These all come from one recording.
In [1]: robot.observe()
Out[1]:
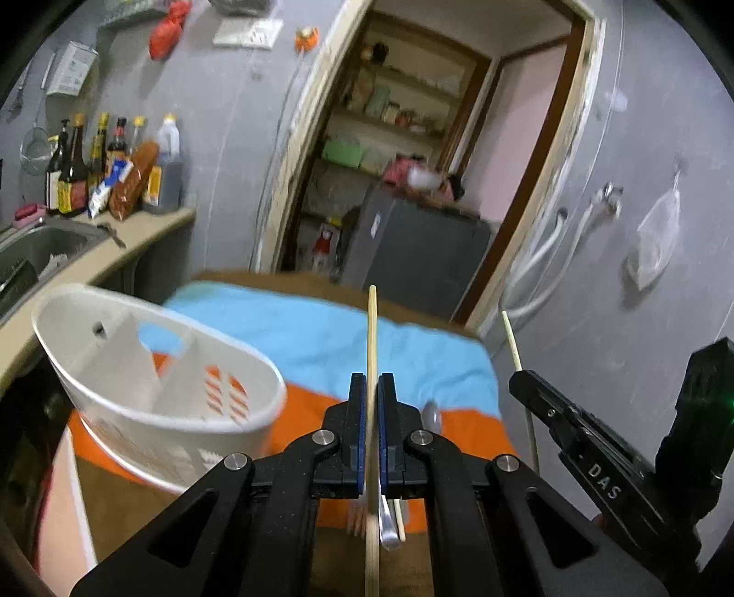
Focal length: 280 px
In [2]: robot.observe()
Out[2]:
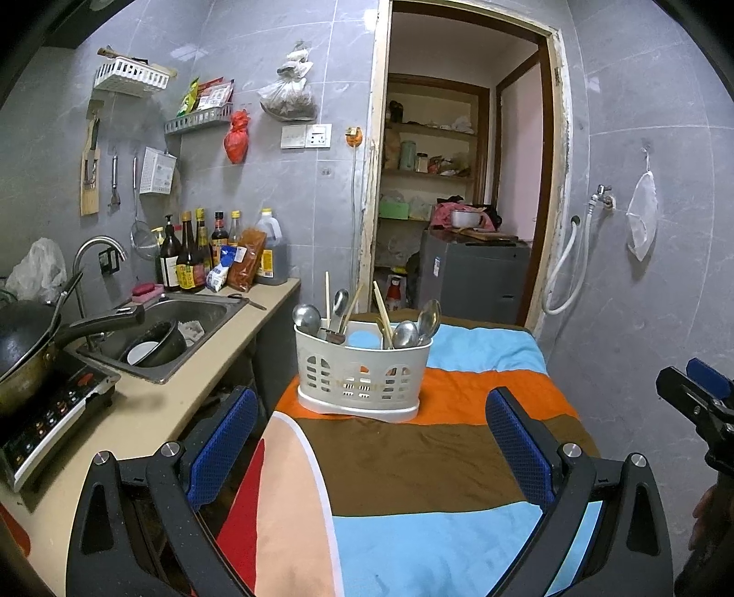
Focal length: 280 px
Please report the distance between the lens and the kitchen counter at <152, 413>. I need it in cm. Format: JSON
{"result_cm": 32.4}

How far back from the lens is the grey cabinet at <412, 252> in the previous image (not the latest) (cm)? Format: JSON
{"result_cm": 113.9}

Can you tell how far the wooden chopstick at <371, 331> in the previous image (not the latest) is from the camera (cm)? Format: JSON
{"result_cm": 14.8}

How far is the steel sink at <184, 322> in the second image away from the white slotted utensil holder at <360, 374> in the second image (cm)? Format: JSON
{"result_cm": 72.2}

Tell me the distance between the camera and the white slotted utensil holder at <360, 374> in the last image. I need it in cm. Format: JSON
{"result_cm": 36.1}

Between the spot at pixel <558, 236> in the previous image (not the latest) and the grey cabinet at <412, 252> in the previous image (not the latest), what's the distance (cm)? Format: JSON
{"result_cm": 59.1}

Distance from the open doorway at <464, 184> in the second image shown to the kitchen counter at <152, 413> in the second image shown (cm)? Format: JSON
{"result_cm": 232.2}

